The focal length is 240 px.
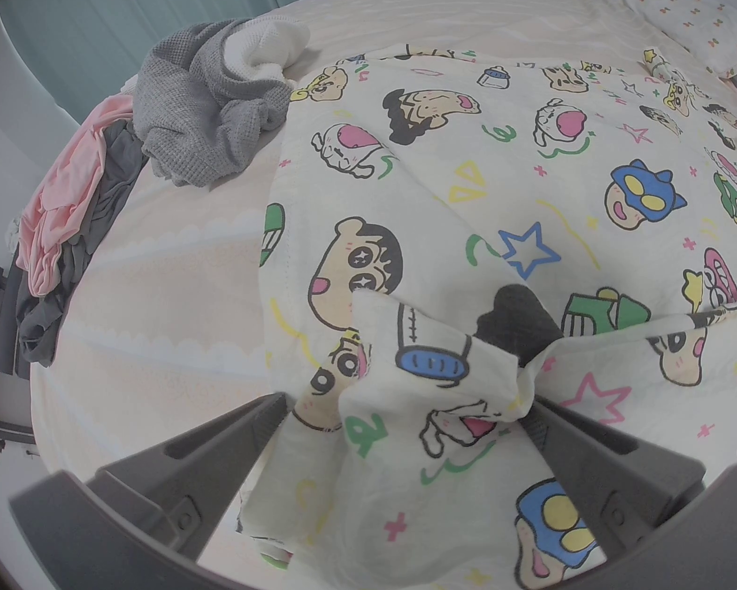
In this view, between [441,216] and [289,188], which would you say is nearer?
[441,216]

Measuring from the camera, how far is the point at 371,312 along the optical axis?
0.08 meters

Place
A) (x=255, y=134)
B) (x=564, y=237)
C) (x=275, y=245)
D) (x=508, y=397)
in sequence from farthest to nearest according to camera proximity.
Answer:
(x=255, y=134)
(x=275, y=245)
(x=564, y=237)
(x=508, y=397)

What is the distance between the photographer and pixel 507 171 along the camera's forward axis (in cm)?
9.7

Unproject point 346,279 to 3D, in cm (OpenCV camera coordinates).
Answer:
(-0.9, -0.6, 10.0)

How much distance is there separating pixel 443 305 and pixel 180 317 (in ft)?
0.49

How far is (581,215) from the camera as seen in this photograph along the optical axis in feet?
0.28

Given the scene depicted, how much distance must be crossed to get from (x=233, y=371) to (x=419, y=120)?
16.5cm

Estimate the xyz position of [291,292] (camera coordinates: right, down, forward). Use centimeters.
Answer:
(-3.3, -0.1, 10.5)

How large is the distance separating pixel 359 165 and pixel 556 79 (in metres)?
0.18

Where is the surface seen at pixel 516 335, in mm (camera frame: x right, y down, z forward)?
(51, 15, 75)

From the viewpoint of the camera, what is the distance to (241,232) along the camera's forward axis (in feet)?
0.45

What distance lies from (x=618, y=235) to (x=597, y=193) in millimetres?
25

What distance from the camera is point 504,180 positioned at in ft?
0.32

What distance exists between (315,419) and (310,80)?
234 mm

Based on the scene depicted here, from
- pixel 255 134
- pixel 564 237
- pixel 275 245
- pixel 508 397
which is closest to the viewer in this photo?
pixel 508 397

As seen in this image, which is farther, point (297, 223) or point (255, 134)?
point (255, 134)

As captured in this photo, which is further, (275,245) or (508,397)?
(275,245)

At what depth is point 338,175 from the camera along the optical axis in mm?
119

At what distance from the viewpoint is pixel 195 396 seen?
11.2 centimetres

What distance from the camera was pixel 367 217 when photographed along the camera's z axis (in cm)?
10.6

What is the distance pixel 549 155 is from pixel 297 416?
17.2 centimetres

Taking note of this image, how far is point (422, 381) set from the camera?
6.5 centimetres
